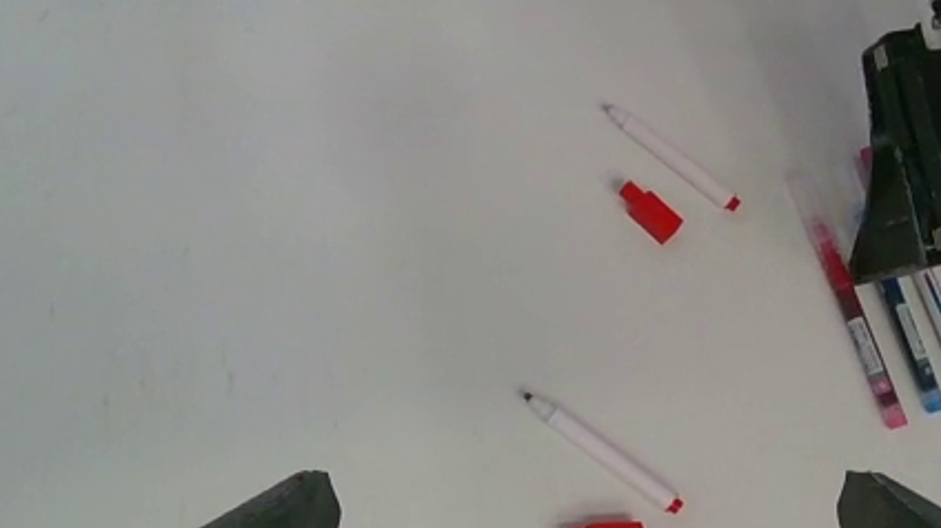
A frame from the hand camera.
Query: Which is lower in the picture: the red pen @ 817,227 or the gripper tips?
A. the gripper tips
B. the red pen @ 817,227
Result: A.
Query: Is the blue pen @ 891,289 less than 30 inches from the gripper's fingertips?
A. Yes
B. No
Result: A.
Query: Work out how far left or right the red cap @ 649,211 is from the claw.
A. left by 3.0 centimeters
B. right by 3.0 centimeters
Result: B.
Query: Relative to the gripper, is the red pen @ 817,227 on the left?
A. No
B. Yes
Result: A.
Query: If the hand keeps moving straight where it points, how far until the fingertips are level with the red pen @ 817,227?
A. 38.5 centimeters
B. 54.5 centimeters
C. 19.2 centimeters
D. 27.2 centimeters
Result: D.
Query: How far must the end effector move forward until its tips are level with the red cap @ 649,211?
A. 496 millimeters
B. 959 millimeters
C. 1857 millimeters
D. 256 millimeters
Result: D.
